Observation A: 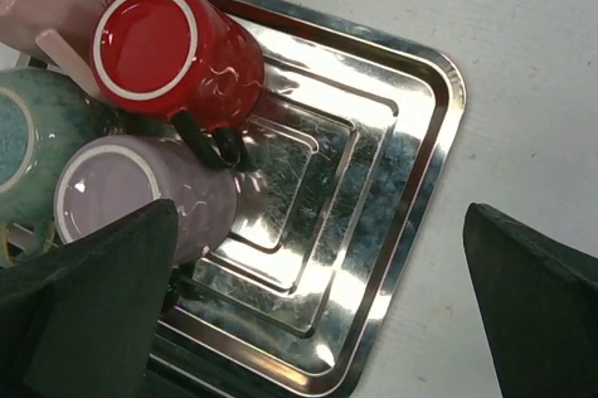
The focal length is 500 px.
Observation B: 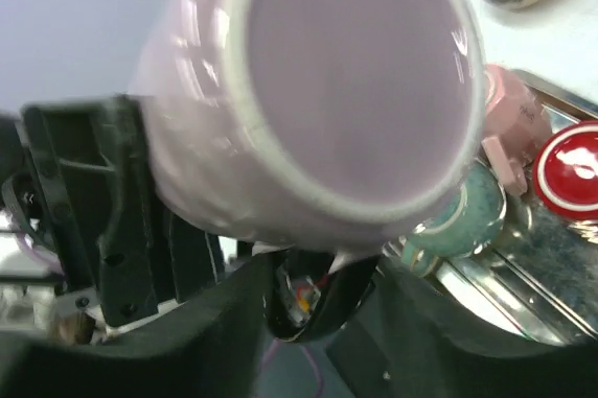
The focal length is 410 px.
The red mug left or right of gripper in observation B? right
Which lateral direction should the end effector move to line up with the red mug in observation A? left
